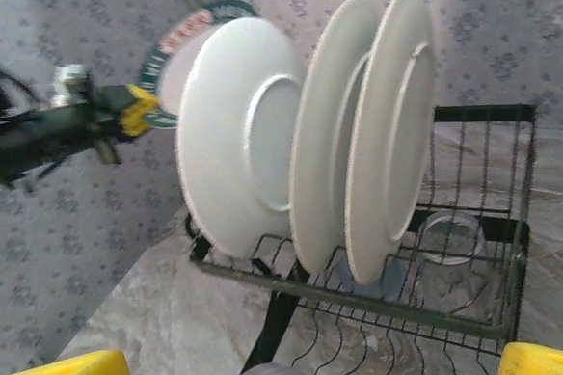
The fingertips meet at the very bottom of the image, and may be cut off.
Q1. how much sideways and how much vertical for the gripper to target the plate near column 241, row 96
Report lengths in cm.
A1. 4.9 to the left, 3.9 up

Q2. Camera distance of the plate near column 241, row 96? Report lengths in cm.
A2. 26.7

